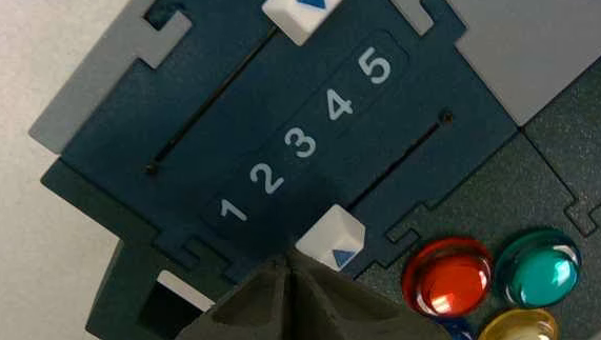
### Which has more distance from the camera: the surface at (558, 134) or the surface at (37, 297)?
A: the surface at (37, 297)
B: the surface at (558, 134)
A

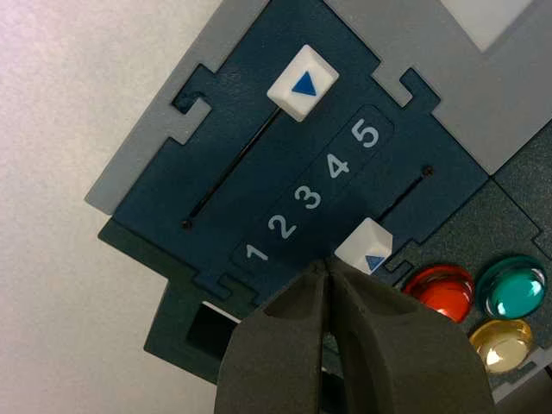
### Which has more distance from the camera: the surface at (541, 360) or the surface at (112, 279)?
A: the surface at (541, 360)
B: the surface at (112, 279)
B

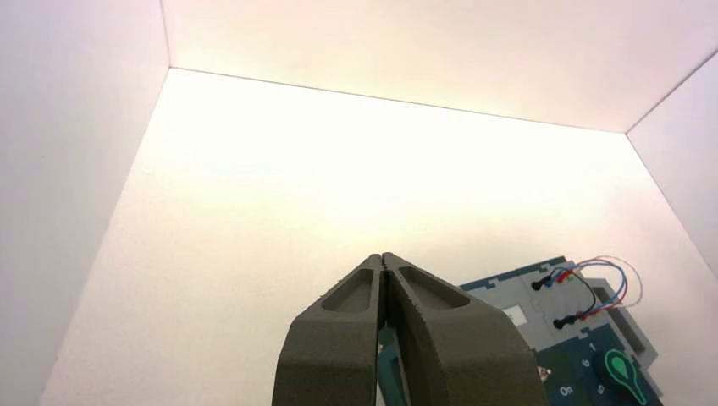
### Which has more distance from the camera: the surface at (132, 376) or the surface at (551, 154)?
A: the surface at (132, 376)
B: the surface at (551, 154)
B

